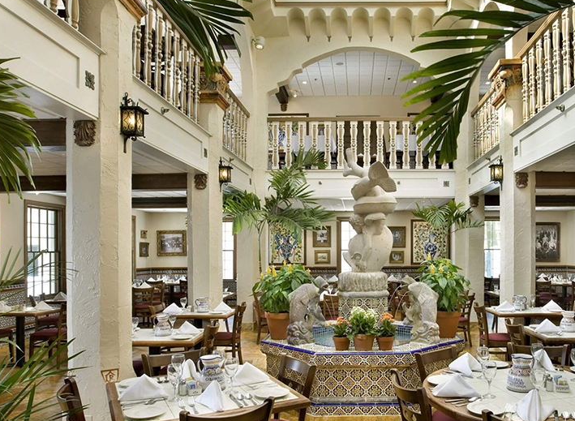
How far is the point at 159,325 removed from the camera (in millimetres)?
5509

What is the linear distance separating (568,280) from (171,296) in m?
9.17

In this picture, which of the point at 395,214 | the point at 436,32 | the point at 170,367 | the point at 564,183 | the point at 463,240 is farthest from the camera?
the point at 395,214

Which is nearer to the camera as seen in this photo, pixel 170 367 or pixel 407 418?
pixel 407 418

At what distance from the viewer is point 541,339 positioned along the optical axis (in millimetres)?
4811

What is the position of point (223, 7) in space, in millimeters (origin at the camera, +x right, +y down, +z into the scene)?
(-228, -759, 2066)

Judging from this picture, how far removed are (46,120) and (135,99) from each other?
761mm

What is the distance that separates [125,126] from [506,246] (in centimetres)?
527

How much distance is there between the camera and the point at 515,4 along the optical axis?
1.47 meters

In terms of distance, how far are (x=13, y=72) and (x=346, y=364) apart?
3.34 meters

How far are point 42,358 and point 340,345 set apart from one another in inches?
147

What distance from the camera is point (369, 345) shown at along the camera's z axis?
4.79 metres

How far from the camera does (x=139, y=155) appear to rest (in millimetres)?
6541

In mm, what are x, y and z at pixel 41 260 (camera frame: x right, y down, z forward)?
(-4622, 1008, 10547)

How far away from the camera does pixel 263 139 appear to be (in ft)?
34.2

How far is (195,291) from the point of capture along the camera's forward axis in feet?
24.2

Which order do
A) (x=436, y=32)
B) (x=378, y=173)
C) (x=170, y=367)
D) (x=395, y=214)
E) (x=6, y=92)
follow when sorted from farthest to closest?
1. (x=395, y=214)
2. (x=378, y=173)
3. (x=170, y=367)
4. (x=6, y=92)
5. (x=436, y=32)

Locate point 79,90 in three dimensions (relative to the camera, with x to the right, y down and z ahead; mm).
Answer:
(-1510, -870, 4156)

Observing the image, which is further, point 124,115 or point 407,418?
point 124,115

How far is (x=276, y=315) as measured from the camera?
260 inches

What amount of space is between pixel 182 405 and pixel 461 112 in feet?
6.91

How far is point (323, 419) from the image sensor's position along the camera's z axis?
4.55 meters

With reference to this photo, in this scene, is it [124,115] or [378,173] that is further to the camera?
[378,173]
